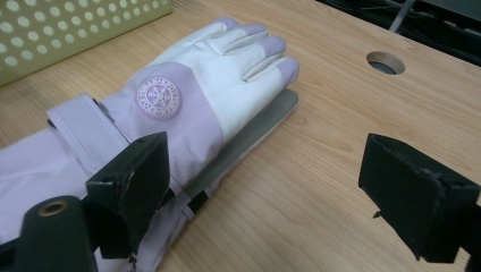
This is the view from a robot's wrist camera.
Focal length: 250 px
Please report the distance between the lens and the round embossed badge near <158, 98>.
The range from the camera to the round embossed badge near <158, 98> is 161 mm.
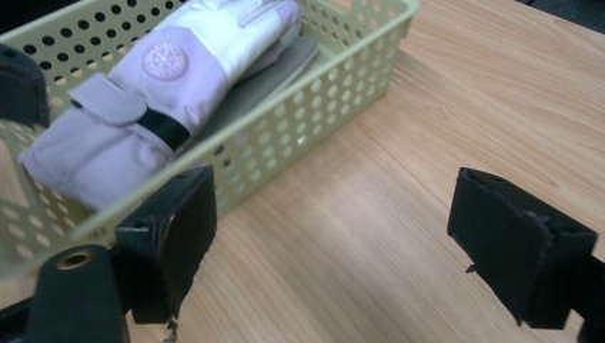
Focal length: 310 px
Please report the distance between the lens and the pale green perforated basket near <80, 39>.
The range from the camera to the pale green perforated basket near <80, 39> is 265 mm.
